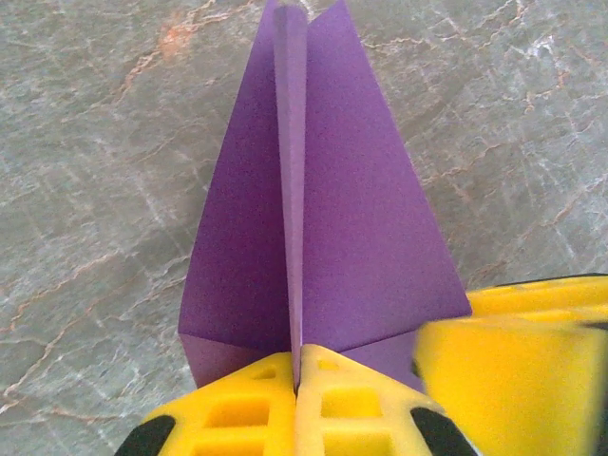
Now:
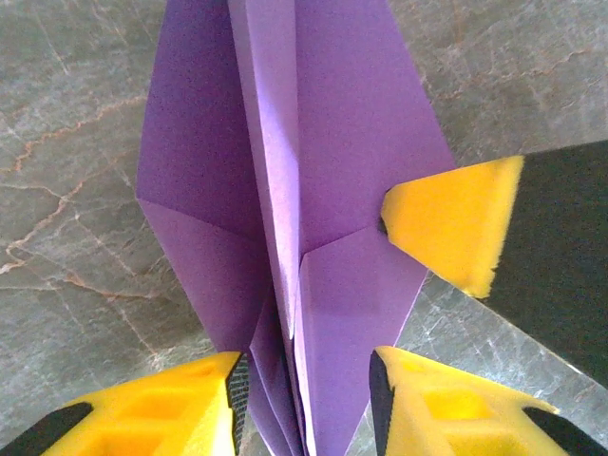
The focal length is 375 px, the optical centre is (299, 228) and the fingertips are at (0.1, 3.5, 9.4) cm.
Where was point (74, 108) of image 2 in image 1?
[55, 273]
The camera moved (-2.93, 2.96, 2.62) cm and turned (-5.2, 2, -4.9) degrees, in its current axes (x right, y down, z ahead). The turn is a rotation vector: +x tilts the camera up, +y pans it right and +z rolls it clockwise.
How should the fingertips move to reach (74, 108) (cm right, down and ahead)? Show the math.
Match in image 1: (55, 273)
Lens distortion: small
Without the rotation = (55, 273) rotated by (5.2, -2, 4.9) degrees = (35, 218)
Disparity in y = 218 − 108 = 110 px
Pixels from centre = 218 − 228 = -10 px
Depth = (focal length × move down − pixels from centre × move ahead) / disparity = (375 × 2.96 − (-10) × 2.62) / 110 = (1110 − (-26.2)) / 110 = 1136.2 / 110 = 10.3 cm
Right of the camera = (x − centre x) × depth / focal length = (74 − 299) × 10.3 / 375 = -6.2 cm
Down from the camera = (y − centre y) × depth / focal length = (108 − 228) × 10.3 / 375 = -3.3 cm
From the fingertips = (right, down, depth) − fingertips = (-6.2, -3.3, 10.3) − (0.1, 3.5, 9.4) = (-6.3, -6.8, 0.9) cm
Would the fingertips close on that exact spot? no
